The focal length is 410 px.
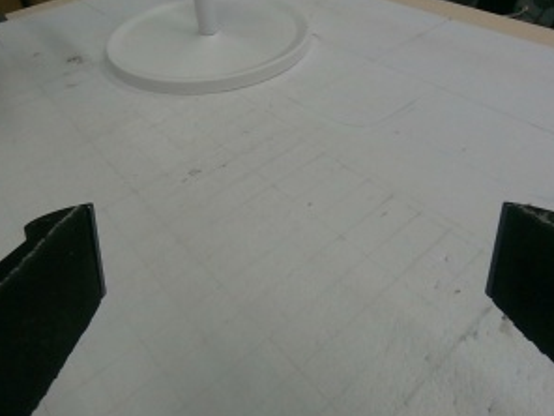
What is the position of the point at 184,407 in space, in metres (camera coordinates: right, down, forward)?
(-0.040, 0.085, 0.171)

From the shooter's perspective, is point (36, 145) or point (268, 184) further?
point (36, 145)

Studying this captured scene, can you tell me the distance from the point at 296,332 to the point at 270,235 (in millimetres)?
61

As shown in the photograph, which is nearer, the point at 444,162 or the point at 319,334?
the point at 319,334

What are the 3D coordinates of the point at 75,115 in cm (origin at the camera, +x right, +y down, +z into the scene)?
(-17.0, -7.8, 33.0)

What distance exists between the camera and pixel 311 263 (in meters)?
0.222

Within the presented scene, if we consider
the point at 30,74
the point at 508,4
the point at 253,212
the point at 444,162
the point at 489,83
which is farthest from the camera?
the point at 508,4

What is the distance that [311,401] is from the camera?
17.3 centimetres

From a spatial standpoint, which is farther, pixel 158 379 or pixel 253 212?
pixel 253 212

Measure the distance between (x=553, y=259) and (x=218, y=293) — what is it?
6.30 inches

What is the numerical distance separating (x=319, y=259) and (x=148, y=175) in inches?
5.22

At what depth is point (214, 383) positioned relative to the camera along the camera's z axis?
0.178 meters

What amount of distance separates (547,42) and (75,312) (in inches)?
17.97

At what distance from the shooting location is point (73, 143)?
304mm

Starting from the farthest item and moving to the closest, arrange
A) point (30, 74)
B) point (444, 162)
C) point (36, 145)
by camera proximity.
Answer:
point (30, 74), point (36, 145), point (444, 162)

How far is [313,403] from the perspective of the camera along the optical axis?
0.566ft

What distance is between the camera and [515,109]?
31.5 cm

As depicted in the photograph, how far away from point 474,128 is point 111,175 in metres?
0.261

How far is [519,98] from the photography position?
1.069 ft

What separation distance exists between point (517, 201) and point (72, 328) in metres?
0.254

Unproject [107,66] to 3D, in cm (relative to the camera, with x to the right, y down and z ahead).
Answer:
(-16.9, -14.0, 39.0)

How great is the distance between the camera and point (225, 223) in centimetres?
24.3

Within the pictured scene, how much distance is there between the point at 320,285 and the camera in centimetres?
21.2
